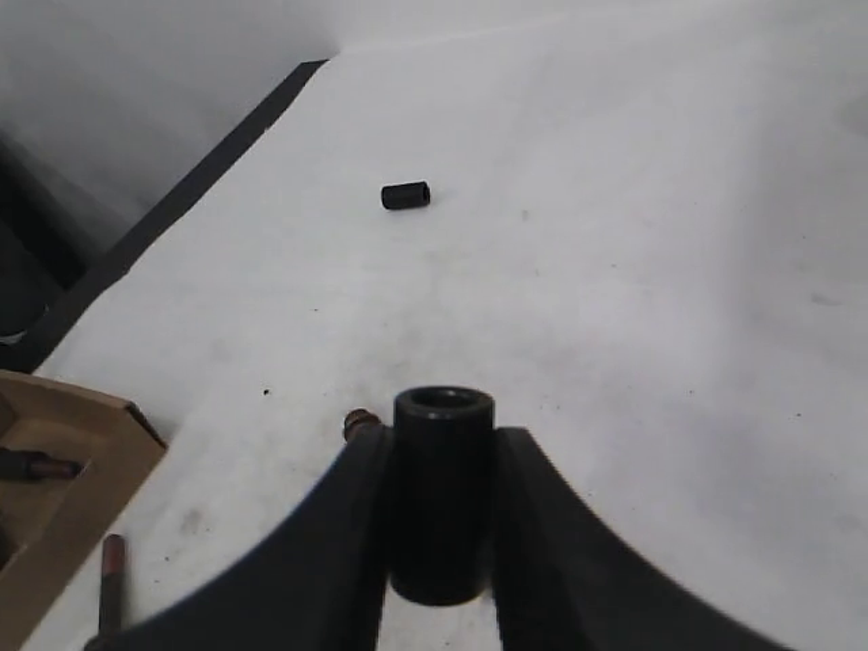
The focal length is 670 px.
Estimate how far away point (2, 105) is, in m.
1.090
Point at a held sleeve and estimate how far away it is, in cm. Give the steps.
Pixel: (441, 509)
Endpoints: (437, 606), (446, 386)
Apparent size = √((446 − 437)² + (606 − 386)²) = 220 px
True size ≈ 3.6 cm
Depth = focal length × true size ÷ apparent size = 670 × 3.6 ÷ 220 = 11.0 cm
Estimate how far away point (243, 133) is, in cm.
71.5
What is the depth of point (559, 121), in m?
0.521
